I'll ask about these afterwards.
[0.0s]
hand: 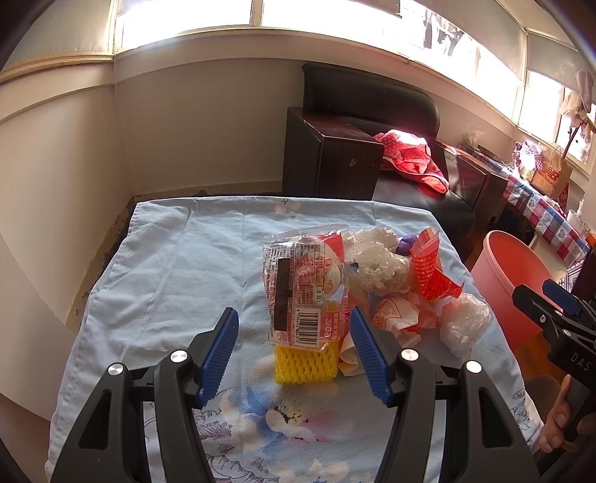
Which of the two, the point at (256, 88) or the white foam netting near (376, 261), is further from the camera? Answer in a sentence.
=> When the point at (256, 88) and the white foam netting near (376, 261) are compared by camera distance, the farther is the point at (256, 88).
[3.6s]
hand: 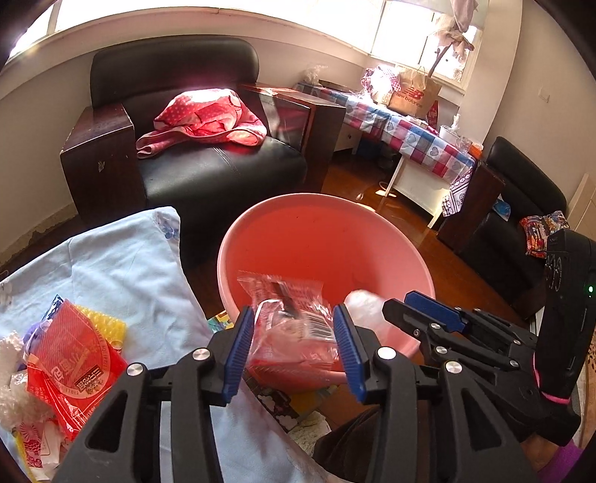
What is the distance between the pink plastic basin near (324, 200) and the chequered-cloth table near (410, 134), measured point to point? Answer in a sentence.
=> The direct distance between the pink plastic basin near (324, 200) and the chequered-cloth table near (410, 134) works out to 115.2 centimetres.
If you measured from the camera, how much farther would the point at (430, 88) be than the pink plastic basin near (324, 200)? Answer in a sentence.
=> How much farther the point at (430, 88) is than the pink plastic basin near (324, 200) from the camera: 85.4 centimetres.
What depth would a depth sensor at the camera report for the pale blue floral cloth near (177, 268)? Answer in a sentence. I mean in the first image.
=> The pale blue floral cloth near (177, 268) is at a depth of 25.1 centimetres.
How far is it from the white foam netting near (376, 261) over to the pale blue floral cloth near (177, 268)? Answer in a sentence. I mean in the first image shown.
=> The segment joining the white foam netting near (376, 261) and the pale blue floral cloth near (177, 268) has a length of 22.1 centimetres.
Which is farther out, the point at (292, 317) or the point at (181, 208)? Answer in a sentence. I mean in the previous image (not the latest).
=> Comparing how far the point at (292, 317) and the point at (181, 208) are from the camera, the farther is the point at (181, 208).
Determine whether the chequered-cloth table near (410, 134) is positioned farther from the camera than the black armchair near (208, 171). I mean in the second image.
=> yes
